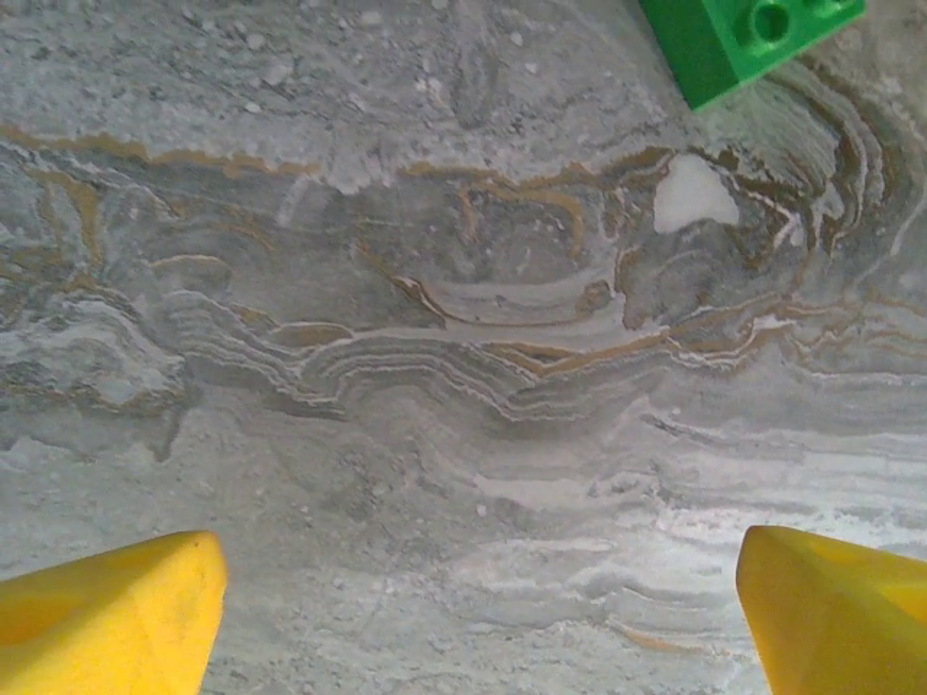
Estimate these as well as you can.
**Going 4 cm along the direction the fingers point: short of the loose green brick at x=746, y=35 still?
[A] Yes
[B] No**
[A] Yes

**How far left or right should I steer the arm to line up with the loose green brick at x=746, y=35?
[A] 5.2 cm left
[B] 5.2 cm right**
[B] 5.2 cm right

**What's the image-vertical offset of the loose green brick at x=746, y=35 from the gripper's line in the wrist camera?
[A] 7.9 cm up
[B] 7.9 cm down**
[A] 7.9 cm up

